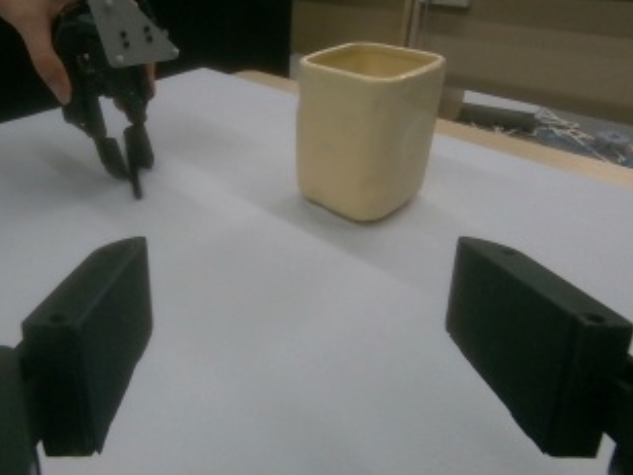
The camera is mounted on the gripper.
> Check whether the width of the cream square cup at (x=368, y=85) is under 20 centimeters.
Yes
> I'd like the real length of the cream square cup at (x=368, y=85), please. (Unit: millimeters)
About 137 millimeters.
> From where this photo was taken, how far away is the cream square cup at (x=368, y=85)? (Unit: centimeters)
Around 27.5 centimeters.
